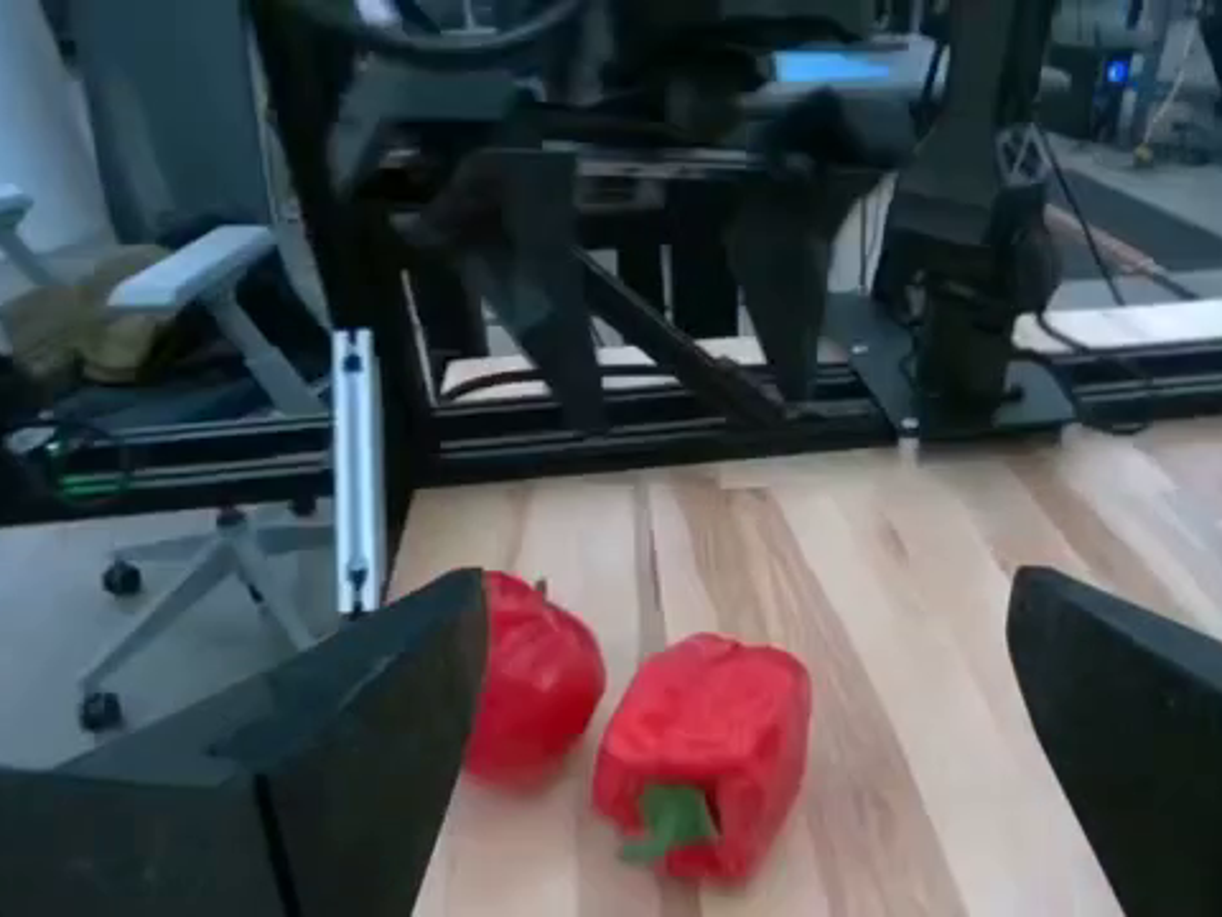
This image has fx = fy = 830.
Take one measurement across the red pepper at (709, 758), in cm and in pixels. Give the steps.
True span ≈ 7.2 cm
Endpoints: (606, 733), (801, 781)
Span in the image = √((801 − 606)² + (781 − 733)²) = 201 px
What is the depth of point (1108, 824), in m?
0.084
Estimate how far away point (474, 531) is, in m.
0.476
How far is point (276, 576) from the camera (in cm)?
168.7
